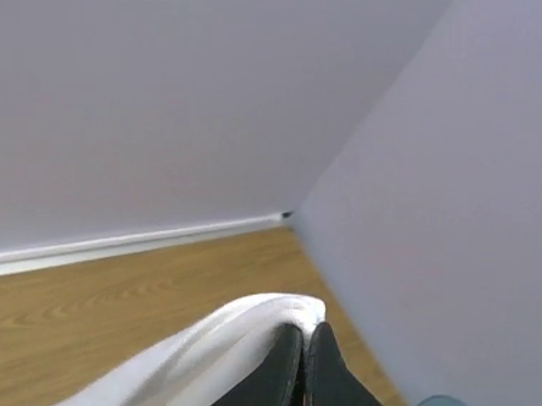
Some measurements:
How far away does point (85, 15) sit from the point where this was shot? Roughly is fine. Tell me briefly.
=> About 0.51 meters from the camera.
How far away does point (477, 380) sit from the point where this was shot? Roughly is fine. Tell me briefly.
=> About 0.78 meters from the camera.
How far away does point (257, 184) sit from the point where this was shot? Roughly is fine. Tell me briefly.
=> About 0.88 meters from the camera.
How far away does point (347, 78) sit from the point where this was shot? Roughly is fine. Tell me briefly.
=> About 0.78 meters from the camera.
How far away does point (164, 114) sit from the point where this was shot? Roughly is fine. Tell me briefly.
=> About 0.66 meters from the camera.
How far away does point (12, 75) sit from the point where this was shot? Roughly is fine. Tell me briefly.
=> About 0.53 meters from the camera.
